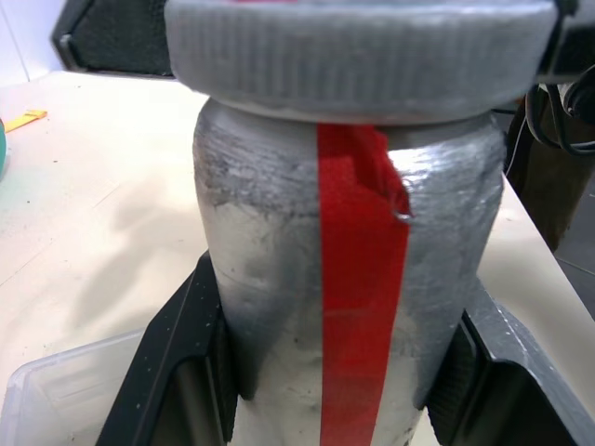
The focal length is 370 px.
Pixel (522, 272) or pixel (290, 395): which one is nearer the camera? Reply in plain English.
Of pixel (290, 395) and pixel (522, 272), the one nearer the lens is pixel (290, 395).
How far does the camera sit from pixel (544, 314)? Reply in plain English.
In this image, the depth of pixel (544, 314) is roughly 24.3 centimeters.
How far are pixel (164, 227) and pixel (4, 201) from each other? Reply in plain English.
Measured in 3D, the distance from pixel (164, 227) to pixel (4, 201) is 16.7 centimeters.
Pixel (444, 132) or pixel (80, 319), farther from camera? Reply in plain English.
Ranking pixel (444, 132) and pixel (80, 319) by depth, the farther comes out as pixel (80, 319).
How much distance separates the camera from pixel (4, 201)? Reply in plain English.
The depth of pixel (4, 201) is 34.1 centimeters.
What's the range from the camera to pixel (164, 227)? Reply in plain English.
Pixel (164, 227) is at a depth of 31.3 centimeters.
